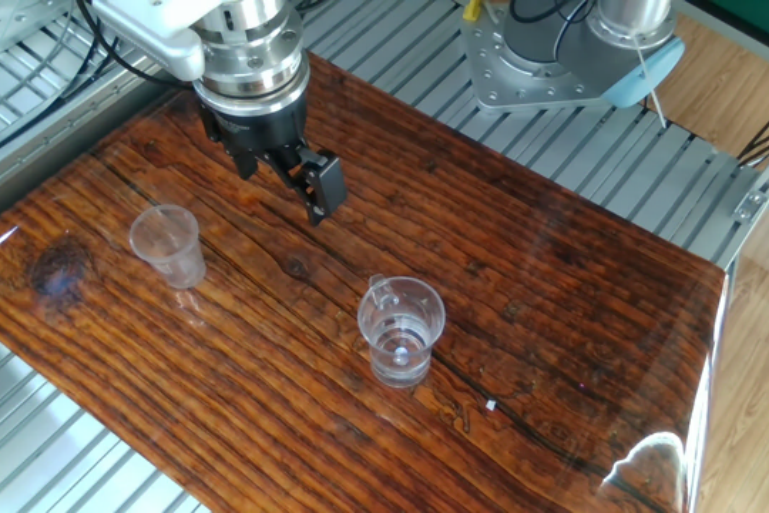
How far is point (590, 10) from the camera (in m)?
0.851
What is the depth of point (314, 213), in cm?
60.9
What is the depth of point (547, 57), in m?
0.980
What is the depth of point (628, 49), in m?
0.828
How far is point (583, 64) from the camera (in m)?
0.900
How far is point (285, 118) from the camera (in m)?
0.515
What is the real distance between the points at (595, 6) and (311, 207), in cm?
49.4
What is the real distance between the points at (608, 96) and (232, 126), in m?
0.575
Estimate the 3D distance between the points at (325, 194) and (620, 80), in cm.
49.9
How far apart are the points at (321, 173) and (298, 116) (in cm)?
4.9
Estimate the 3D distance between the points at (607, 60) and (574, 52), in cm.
5.9
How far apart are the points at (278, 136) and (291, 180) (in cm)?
5.6
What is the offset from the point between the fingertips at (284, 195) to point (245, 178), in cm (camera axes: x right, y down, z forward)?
-4.0, -1.8, 0.8
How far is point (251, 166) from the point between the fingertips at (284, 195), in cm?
4.5
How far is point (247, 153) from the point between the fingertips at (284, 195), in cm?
5.4
